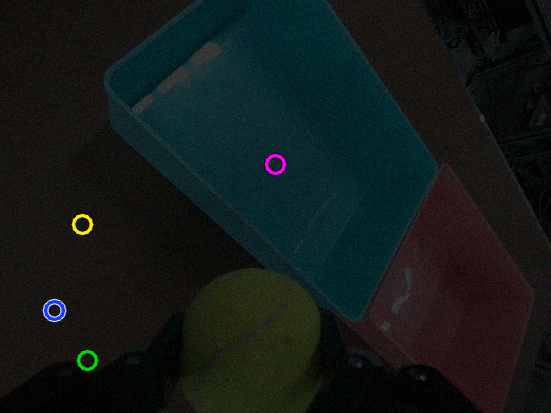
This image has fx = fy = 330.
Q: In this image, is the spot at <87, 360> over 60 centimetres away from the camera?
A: No.
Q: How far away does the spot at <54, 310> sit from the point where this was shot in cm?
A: Approximately 29.3 centimetres.
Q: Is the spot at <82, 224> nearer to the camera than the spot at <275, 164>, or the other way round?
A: The spot at <82, 224>.
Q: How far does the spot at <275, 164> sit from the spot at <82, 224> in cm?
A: Approximately 22.4 centimetres.
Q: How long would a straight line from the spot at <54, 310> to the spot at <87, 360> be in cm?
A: Approximately 5.5 centimetres.
